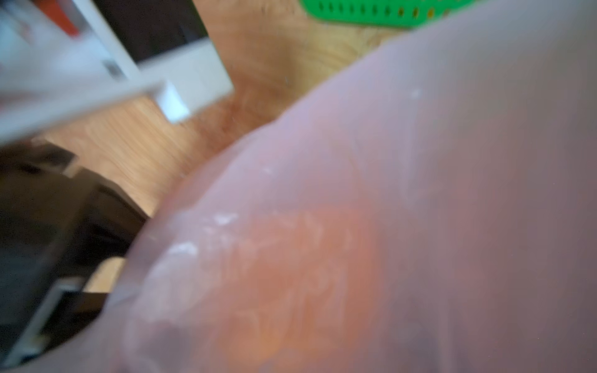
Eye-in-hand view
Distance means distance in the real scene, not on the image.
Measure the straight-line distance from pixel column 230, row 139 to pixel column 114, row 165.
Close to 0.149 m.
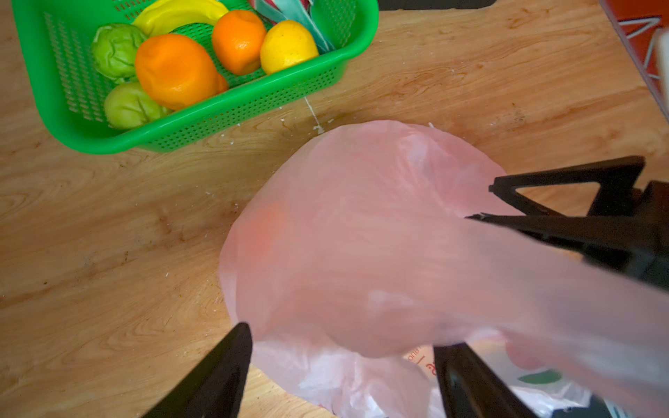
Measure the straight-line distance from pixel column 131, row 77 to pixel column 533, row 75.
Close to 0.596 m.
